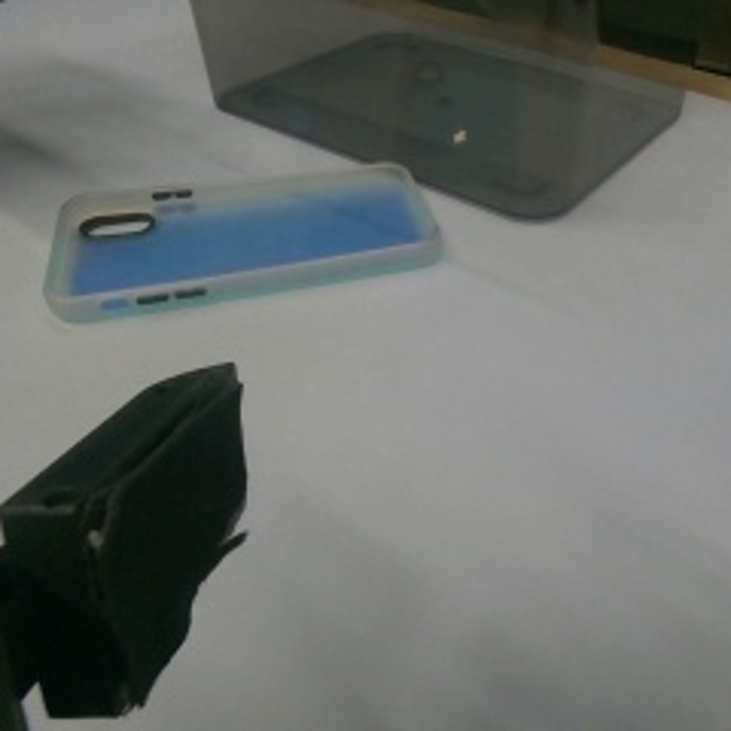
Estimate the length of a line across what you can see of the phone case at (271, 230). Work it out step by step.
Physical span: about 15.4 cm
Endpoints: (51, 263), (427, 207)
Span in pixels = sqrt((427 - 51)^2 + (263 - 207)^2) = 380 px
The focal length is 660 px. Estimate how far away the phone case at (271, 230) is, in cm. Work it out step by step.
Distance from the camera = focal length * physical span / span in pixels = 660 * 15.4 / 380 = 26.7 cm
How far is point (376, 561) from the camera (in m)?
0.169
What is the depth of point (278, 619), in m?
0.158
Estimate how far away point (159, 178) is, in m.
0.313
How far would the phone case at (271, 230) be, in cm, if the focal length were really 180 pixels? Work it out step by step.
Distance from the camera = focal length * physical span / span in pixels = 180 * 15.4 / 380 = 7.3 cm
